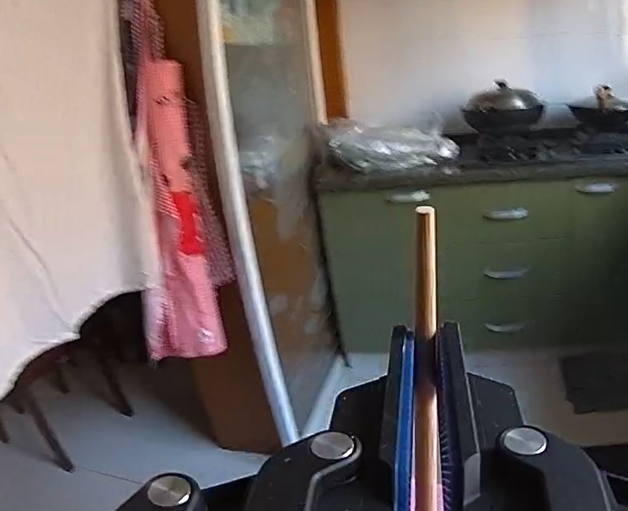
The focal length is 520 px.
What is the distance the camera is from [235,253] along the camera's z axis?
1326 mm

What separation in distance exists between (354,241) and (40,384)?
66.54 inches

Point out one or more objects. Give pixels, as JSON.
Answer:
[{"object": "wooden chopstick", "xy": [423, 337]}]

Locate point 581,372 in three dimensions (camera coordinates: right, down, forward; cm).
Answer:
(96.0, 44.8, 169.5)

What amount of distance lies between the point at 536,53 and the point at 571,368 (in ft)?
4.19

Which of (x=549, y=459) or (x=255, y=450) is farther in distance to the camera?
(x=255, y=450)

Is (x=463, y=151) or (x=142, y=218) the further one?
(x=463, y=151)

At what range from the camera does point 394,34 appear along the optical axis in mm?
2028

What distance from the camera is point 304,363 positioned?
171.3 cm

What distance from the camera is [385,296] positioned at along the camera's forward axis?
1.91m

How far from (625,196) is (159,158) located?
143.8 cm

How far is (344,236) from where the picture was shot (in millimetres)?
1860

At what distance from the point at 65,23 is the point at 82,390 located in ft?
5.40

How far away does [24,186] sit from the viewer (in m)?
1.00

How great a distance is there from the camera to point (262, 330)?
4.582ft

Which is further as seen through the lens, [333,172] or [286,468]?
[333,172]

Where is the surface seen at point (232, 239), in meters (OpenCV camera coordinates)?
(-0.209, -0.038, 1.315)

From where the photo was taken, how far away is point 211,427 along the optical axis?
72.33 inches
